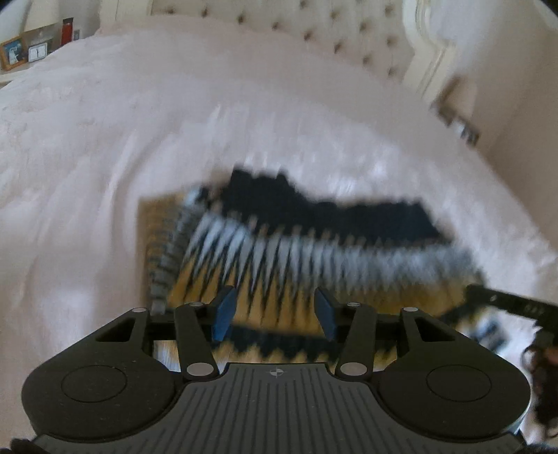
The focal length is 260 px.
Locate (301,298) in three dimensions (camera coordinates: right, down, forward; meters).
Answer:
(0.019, 0.048, 0.191)

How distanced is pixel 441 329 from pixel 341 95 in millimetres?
681

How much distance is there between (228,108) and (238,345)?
356 mm

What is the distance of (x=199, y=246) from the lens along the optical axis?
0.191 meters

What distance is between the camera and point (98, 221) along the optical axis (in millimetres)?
179

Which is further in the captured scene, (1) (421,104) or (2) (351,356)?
(1) (421,104)

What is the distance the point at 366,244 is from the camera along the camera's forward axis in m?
0.254

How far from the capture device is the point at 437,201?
405 mm

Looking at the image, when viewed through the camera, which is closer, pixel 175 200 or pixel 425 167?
pixel 175 200

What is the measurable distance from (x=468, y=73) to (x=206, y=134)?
165.2cm

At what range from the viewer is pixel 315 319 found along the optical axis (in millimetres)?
183

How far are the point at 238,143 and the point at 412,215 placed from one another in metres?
0.249

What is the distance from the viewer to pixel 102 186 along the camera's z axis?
204mm

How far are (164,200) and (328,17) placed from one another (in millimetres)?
1140

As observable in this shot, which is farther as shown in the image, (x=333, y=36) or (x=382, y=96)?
(x=333, y=36)

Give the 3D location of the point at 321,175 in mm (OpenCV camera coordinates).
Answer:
(59, -76, 330)

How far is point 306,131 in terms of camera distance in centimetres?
40.8

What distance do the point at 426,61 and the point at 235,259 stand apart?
1.459 meters

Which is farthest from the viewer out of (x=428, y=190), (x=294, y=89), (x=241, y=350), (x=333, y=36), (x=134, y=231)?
(x=333, y=36)

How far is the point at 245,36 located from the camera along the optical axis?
70.6 cm

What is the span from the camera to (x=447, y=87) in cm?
109.9

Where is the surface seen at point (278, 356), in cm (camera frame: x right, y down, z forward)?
(0.2, 8.0, 15.7)

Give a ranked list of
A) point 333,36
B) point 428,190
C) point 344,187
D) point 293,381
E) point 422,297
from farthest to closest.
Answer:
point 333,36 > point 428,190 > point 344,187 > point 422,297 > point 293,381
